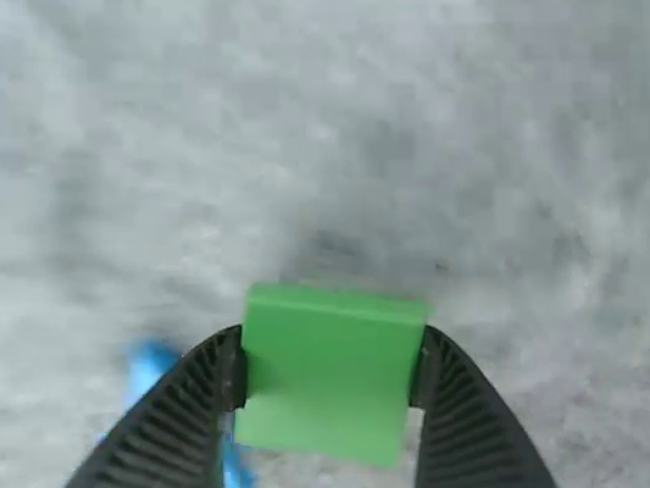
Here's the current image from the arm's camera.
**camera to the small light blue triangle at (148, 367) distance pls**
About 13.6 cm.

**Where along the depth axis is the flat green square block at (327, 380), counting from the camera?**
About 11.9 cm.

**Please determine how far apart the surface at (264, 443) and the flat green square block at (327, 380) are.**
About 2.2 cm.

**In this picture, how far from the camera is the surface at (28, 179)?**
About 12.7 cm.

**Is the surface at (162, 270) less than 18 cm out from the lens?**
Yes.

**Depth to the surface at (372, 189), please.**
About 12.7 cm.

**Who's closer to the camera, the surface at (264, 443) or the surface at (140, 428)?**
The surface at (140, 428).

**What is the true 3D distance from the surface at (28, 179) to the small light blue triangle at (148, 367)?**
About 5.1 cm.

